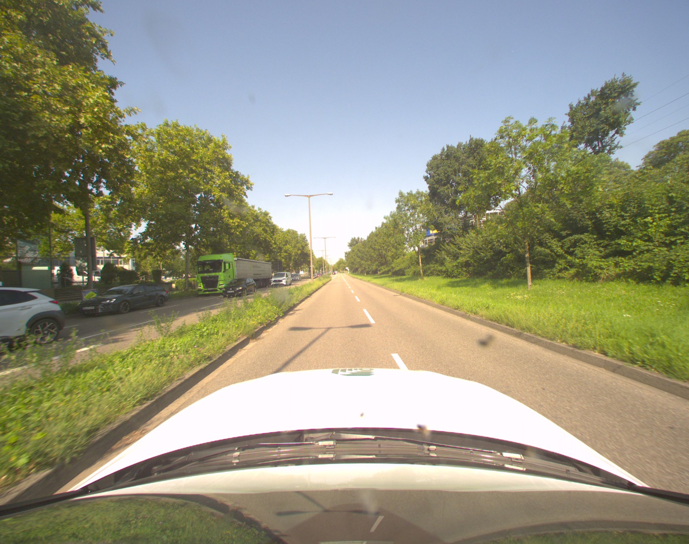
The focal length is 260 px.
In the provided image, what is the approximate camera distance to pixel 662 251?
382 inches

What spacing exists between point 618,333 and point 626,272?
8566mm

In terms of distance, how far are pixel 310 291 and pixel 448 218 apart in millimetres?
18061

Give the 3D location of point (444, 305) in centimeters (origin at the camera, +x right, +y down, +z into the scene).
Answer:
(384, 139, 1041)

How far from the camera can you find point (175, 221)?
19641 mm

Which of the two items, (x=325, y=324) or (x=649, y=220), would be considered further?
(x=649, y=220)

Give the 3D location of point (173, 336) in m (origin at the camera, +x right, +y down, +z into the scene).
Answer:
(-3.76, 1.39, 5.50)

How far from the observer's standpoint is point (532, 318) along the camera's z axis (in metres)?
5.82

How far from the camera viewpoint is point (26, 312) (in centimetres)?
616

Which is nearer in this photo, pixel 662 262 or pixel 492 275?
pixel 662 262

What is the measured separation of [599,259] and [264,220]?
37.1 metres

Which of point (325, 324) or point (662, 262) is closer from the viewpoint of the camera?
point (325, 324)

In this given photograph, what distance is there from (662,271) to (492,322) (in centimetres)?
680

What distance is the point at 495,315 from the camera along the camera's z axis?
691cm

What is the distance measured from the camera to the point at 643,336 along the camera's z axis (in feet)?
13.7

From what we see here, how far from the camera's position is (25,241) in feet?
44.5

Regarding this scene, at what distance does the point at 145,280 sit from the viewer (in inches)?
1261

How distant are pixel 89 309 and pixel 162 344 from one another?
1114 centimetres

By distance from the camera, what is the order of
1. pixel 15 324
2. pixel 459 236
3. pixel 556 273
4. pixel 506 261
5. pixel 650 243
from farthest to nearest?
pixel 459 236
pixel 506 261
pixel 556 273
pixel 650 243
pixel 15 324

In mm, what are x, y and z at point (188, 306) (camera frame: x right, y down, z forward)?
(-9472, 2075, 15219)

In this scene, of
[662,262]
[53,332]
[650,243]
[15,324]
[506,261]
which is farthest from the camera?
[506,261]

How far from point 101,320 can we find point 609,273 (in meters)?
21.0

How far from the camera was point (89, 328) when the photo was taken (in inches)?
349
